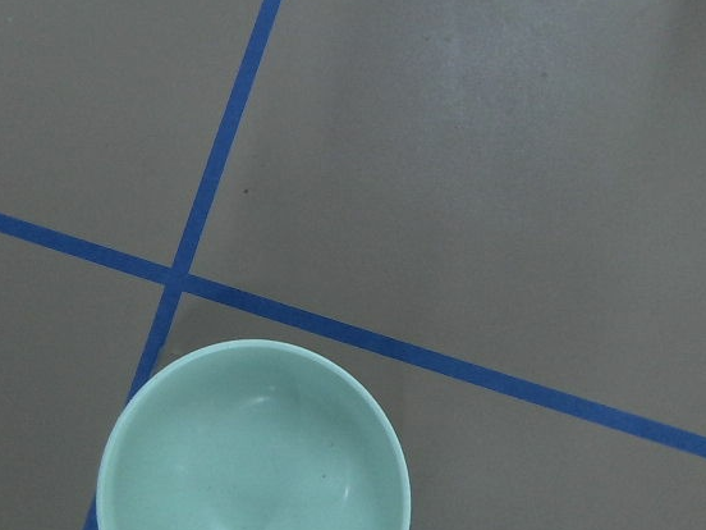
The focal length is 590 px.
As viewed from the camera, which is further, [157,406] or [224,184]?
[224,184]

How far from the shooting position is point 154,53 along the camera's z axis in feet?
1.064

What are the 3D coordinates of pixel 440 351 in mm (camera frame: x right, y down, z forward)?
(46, 45, 311)

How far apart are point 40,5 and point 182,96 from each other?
0.329ft

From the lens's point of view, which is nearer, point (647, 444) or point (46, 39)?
point (647, 444)

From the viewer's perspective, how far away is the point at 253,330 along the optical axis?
12.39 inches

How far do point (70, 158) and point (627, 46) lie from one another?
30.9 cm

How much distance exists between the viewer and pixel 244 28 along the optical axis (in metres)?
0.323

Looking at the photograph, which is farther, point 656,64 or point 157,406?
point 656,64

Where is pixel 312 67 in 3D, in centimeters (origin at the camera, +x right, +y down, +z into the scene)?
(-2.2, -10.9, 32.1)

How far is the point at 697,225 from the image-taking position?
0.310 m

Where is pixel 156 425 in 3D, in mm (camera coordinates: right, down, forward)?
(-91, 74, 273)

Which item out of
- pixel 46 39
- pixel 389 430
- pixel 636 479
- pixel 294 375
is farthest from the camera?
pixel 46 39

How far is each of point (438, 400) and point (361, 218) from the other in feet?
0.339

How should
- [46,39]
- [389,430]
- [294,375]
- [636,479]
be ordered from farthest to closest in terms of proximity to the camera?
[46,39] > [636,479] > [294,375] > [389,430]

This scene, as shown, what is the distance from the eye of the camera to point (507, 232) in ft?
1.027

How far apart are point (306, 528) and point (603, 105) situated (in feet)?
0.879

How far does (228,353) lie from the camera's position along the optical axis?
26.3cm

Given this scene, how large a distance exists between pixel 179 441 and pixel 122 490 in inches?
1.34

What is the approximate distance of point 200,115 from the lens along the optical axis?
321mm

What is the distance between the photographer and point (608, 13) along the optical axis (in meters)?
0.317

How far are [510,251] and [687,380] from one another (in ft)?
0.363

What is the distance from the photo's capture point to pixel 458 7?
320 mm
